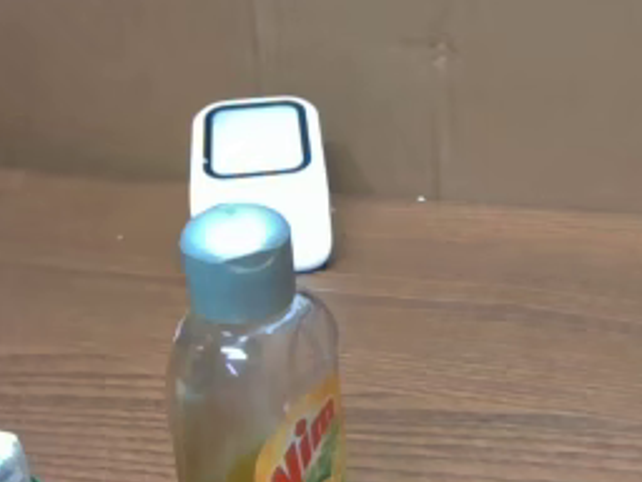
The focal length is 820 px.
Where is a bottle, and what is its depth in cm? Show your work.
Position in the image: (257, 405)
Edge pixels: (175, 454), (342, 436)
Size in the image = √((342 - 175)² + (454 - 436)²) = 168 px
Physical size ≈ 5.1 cm
Depth = focal length × physical size / size in the image = 820 × 5.1 / 168 = 24.9 cm
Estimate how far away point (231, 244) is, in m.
0.23
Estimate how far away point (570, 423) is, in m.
0.40
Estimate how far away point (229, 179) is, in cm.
53.4
